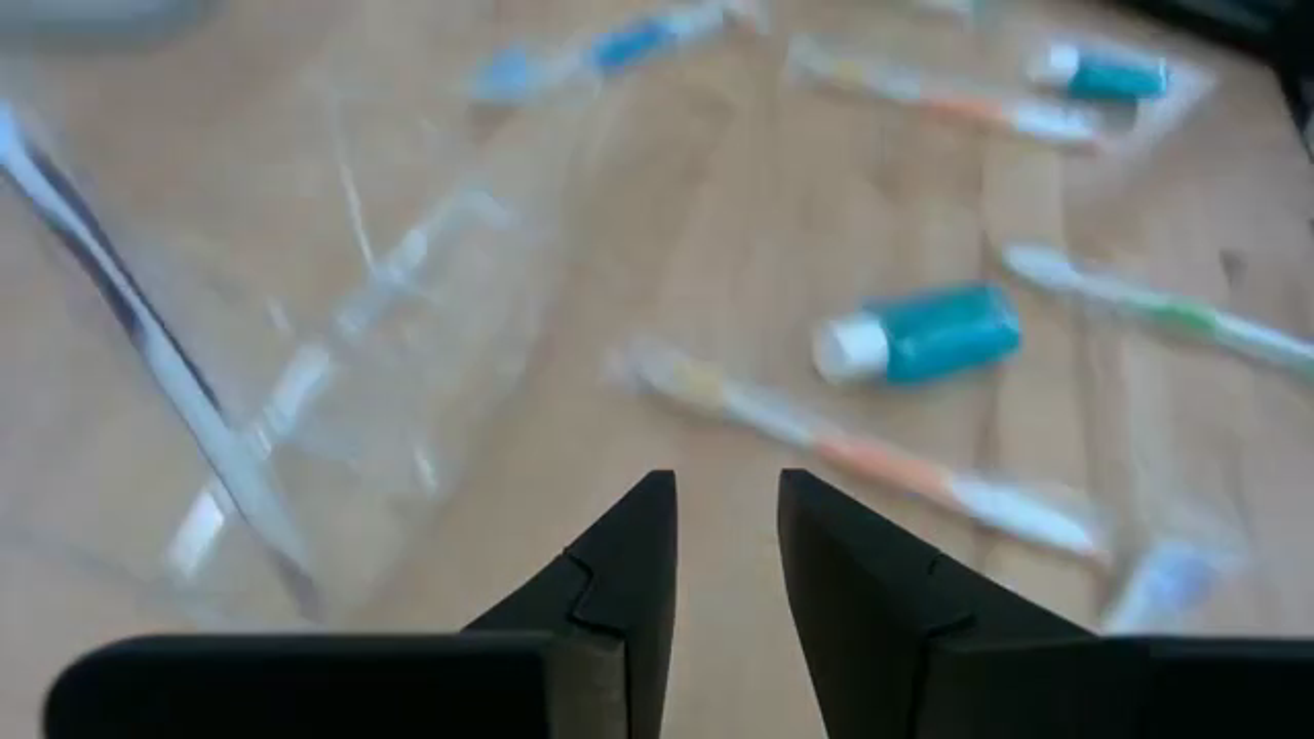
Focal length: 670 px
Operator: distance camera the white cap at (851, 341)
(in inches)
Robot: 10.2 inches.
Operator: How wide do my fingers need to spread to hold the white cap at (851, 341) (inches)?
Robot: 1.2 inches.
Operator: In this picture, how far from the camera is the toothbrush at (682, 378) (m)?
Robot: 0.252 meters.
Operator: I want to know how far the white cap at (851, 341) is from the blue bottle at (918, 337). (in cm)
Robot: 3.1 centimeters.
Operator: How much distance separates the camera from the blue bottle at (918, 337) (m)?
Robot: 0.267 meters.
